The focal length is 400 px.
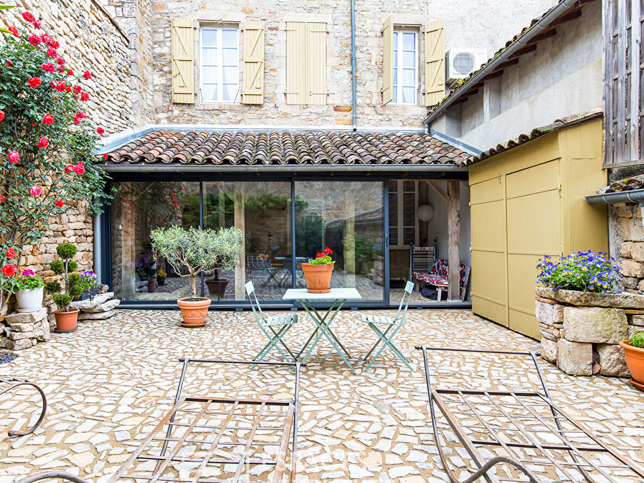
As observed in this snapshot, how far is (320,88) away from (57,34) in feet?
16.7

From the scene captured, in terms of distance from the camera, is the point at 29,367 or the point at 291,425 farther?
the point at 29,367

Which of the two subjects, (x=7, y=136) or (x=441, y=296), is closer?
(x=7, y=136)

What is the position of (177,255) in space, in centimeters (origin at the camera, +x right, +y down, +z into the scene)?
(-213, 21, 574)

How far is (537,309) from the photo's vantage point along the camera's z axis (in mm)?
4442

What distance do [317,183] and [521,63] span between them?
359 cm

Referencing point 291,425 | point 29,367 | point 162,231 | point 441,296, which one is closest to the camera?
point 291,425

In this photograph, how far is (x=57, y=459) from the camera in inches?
92.8

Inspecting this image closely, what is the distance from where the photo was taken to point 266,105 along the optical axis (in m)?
8.69

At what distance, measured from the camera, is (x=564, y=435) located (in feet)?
8.11

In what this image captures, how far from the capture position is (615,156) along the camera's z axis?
438 centimetres

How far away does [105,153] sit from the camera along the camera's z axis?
6.04m

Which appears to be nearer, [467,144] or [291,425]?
[291,425]

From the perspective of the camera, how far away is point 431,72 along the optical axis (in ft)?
29.3

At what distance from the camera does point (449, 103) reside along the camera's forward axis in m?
7.99

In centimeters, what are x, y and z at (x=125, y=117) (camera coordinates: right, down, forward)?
(-381, -239, 742)

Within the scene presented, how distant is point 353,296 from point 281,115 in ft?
18.4

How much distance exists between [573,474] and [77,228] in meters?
6.50

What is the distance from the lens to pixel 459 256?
25.0 ft

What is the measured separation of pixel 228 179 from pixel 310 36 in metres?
4.10

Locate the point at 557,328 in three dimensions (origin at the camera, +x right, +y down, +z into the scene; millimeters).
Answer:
(2277, 847, 4163)

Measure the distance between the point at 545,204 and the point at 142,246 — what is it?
19.9ft

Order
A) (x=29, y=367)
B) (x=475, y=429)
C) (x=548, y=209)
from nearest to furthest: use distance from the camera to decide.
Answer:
(x=475, y=429)
(x=29, y=367)
(x=548, y=209)
